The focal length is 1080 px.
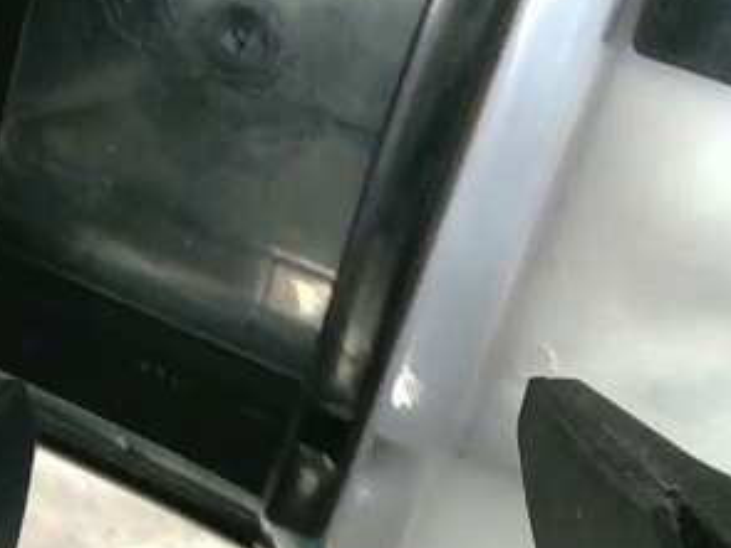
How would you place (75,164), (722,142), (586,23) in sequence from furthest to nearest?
(75,164) → (722,142) → (586,23)

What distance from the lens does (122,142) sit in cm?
23.5

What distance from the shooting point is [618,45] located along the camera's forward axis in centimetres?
20.3

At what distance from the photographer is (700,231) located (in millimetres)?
207

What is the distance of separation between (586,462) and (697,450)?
10.6cm

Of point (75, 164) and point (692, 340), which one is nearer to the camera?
point (692, 340)

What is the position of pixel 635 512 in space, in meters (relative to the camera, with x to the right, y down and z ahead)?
(0.025, 0.022, 0.102)

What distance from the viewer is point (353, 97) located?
21.9 centimetres

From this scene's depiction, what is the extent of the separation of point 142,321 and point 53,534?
0.066 m

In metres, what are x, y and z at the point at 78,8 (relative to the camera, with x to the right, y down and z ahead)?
(-0.062, -0.057, 0.230)

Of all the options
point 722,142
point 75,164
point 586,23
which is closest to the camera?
point 586,23

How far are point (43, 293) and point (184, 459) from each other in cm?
6.2

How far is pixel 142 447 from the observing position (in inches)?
7.97

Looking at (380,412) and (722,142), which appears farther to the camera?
(722,142)

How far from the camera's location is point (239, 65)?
224 mm

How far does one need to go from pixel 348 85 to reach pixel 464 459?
83mm

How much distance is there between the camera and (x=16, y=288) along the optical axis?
0.238 metres

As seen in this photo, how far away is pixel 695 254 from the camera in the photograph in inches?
8.20

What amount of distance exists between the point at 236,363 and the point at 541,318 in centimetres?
6.7

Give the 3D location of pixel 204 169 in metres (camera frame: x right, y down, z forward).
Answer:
(-0.035, -0.022, 0.231)

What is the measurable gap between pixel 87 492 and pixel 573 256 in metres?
0.130

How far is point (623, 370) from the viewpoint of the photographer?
0.217 meters
